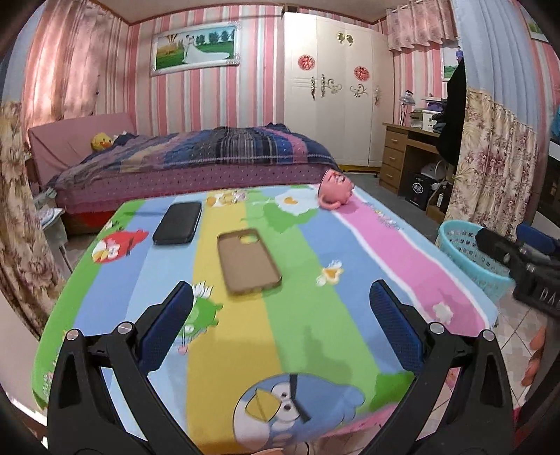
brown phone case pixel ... x=249, y=261
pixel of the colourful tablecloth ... x=298, y=315
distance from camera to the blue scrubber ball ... Not in this picture.
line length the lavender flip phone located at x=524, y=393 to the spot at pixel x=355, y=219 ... Lavender flip phone not visible.
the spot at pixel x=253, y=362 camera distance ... 18.4 centimeters.
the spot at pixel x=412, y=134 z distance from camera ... 171.3 centimeters.
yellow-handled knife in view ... Nope.
